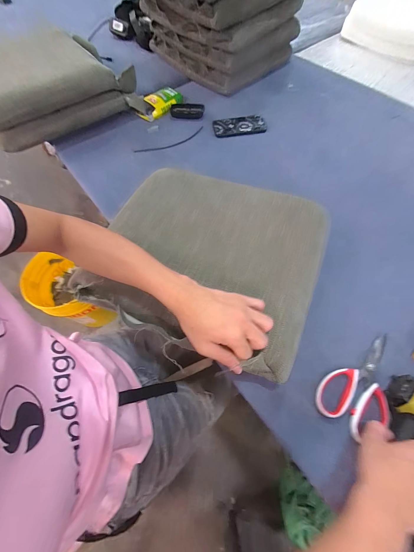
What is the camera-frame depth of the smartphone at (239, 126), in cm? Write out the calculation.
Edges: (212, 130), (266, 123)
Actual span across the line of sight ≈ 16.4 cm
Span in pixels = √((266 - 212)² + (130 - 123)²) = 54 px
Focal length ≈ 230 px
Distance from the camera = focal length · actual span / span in pixels = 230 · 16.4 / 54 = 69.9 cm
